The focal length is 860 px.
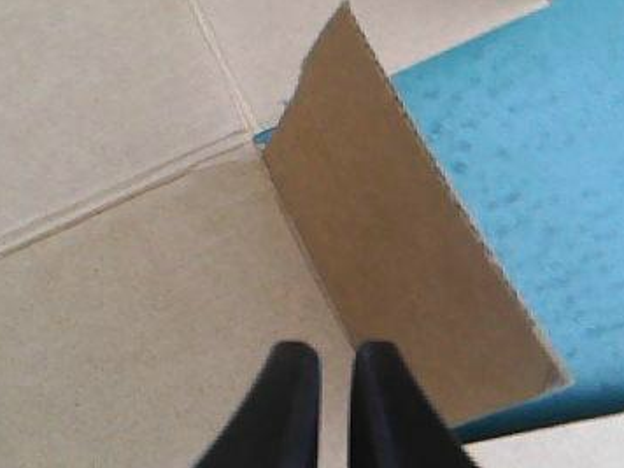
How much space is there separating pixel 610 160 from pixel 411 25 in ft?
0.24

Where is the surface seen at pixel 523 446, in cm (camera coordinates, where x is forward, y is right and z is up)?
(26.1, 6.3, -6.3)

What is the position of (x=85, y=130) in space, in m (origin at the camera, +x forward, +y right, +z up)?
(0.249, -0.065, 0.030)

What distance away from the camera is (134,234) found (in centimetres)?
25.0

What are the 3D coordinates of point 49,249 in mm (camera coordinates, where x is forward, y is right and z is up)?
(248, -74, -4)

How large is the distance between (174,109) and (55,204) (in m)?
0.04

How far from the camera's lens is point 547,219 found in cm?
26.4

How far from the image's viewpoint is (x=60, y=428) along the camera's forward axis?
248mm

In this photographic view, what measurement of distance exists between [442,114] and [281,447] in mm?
184

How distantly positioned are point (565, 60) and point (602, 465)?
0.403 feet

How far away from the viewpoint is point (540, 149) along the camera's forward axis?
264 mm

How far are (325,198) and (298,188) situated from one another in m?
0.02

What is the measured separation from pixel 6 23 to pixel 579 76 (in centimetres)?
17.1

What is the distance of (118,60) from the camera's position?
0.820 ft

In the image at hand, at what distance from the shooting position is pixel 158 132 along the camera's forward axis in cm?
25.1

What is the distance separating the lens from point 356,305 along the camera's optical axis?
0.24 meters

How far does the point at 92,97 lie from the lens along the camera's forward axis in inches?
9.81

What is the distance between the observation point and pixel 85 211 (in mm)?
249
